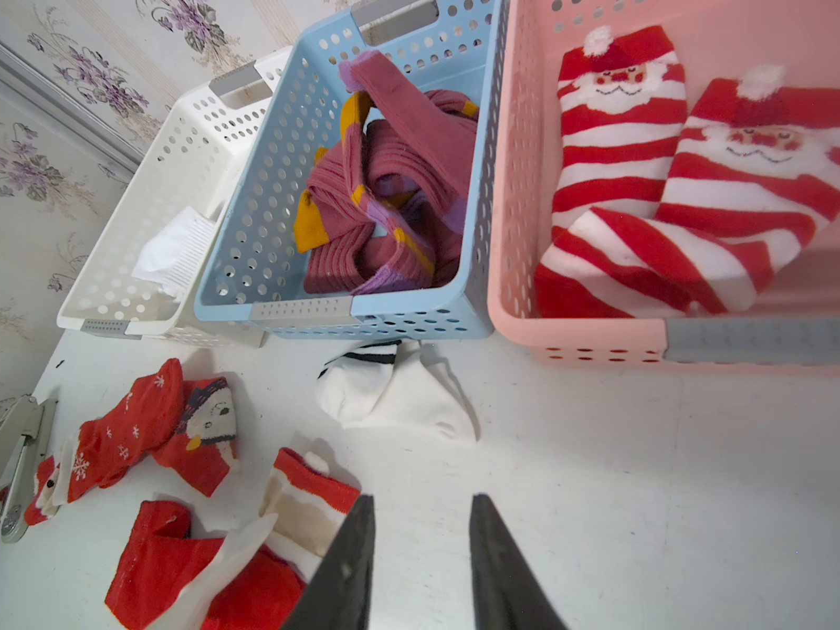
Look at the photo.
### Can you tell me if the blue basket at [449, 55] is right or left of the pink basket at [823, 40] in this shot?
Left

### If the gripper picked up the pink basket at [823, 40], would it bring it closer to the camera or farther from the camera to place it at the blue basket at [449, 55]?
Farther

